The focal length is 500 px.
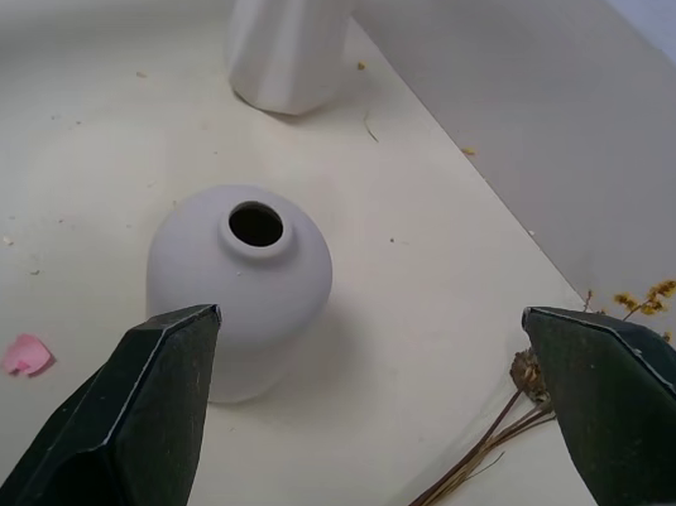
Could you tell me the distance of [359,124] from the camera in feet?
1.277

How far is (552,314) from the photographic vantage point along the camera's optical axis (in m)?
0.093

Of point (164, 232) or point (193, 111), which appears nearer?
point (164, 232)

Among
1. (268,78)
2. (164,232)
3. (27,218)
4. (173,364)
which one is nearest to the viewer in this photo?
(173,364)

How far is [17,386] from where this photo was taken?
0.213 meters

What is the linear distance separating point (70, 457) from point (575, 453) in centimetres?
7.9

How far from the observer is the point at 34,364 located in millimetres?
219

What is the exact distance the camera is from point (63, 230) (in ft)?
0.845

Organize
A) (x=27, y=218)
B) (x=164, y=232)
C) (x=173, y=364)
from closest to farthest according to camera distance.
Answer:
1. (x=173, y=364)
2. (x=164, y=232)
3. (x=27, y=218)

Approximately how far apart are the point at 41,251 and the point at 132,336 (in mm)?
208

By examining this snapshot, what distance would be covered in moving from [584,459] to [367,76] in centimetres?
38.6

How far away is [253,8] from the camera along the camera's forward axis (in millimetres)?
298

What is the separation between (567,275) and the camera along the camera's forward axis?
0.386m

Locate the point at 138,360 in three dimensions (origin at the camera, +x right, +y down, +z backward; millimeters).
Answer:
(-28, 15, -70)

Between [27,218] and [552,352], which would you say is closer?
[552,352]

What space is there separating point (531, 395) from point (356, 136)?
219mm

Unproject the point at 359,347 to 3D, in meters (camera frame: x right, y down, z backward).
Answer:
(0.013, 0.054, -0.285)

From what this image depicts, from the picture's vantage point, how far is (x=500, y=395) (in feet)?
0.993

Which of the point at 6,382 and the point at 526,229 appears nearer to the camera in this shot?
the point at 6,382

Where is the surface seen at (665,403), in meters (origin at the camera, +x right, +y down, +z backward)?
(0.043, 0.020, -0.064)

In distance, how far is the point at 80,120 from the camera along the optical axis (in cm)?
29.8

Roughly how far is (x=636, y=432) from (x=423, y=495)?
20.9cm

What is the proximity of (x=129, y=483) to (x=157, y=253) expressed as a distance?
0.132m
